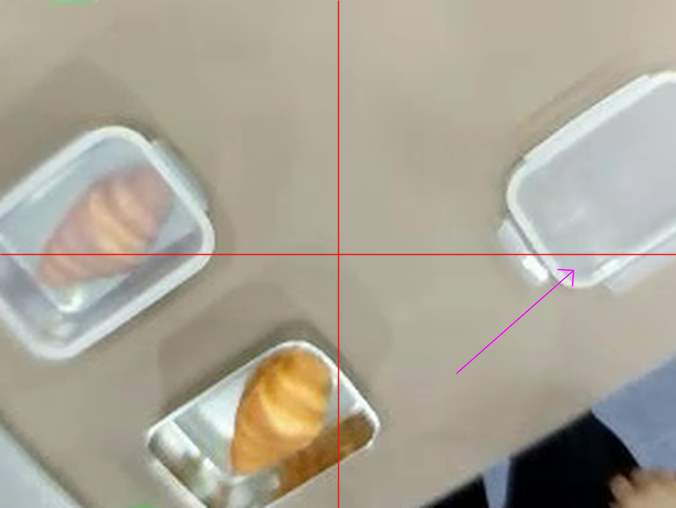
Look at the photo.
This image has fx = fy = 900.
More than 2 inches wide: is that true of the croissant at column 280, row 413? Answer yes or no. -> yes
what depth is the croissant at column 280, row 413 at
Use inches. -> approximately 29.0 inches
